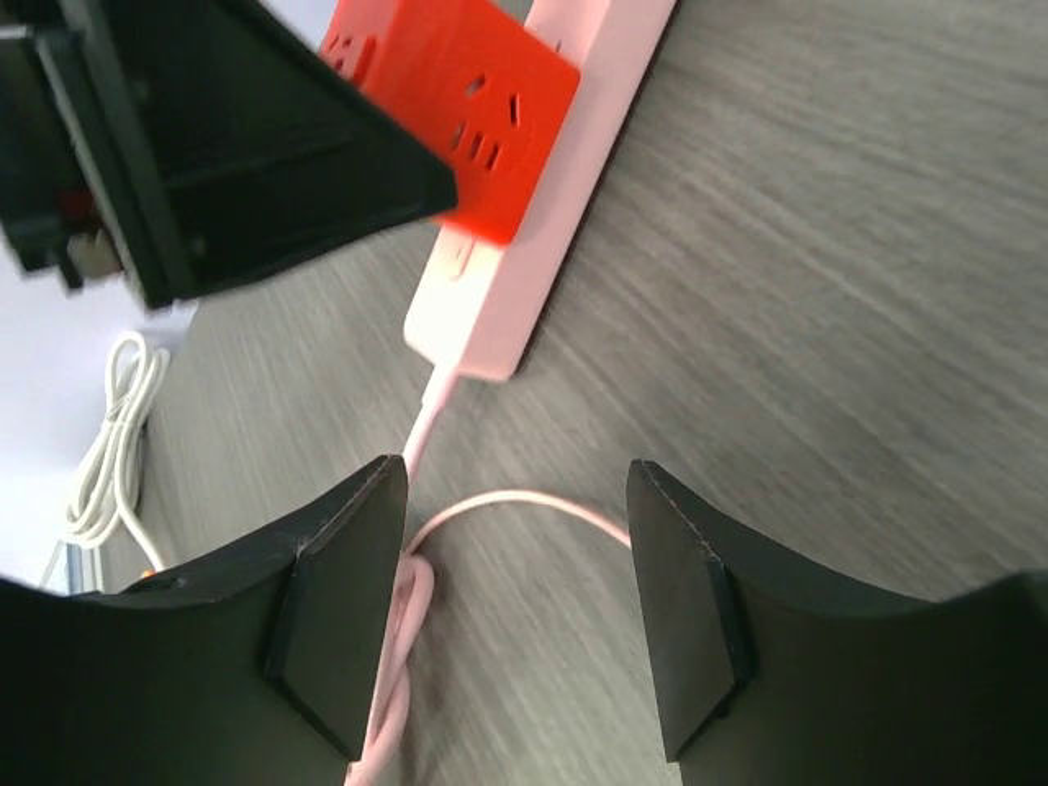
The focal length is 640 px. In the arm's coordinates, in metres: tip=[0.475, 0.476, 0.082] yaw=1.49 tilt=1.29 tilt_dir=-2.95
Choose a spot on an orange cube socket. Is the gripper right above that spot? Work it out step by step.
Orange cube socket: pixel (452, 69)
Where the gripper would land: (644, 497)
Error right in the image ≈ -0.004 m
Error up in the image ≈ 0.104 m
Image right, in the arm's axes = (cos(yaw), sin(yaw)) = (cos(1.49), sin(1.49)) = (0.081, 0.997)
Image up, in the arm's axes = (-sin(yaw), cos(yaw)) = (-0.997, 0.081)
Move = error right · image right + error up · image up = -0.004 · (0.081, 0.997) + 0.104 · (-0.997, 0.081) = (-0.104, 0.004) m
New position = tip + move = (0.475, 0.476) + (-0.104, 0.004) = (0.371, 0.480) m
Length of the move = √((-0.104)² + 0.004²) = 0.104 m
Lined up (within 0.02 m)? 0.104 ≥ 0.02, so no
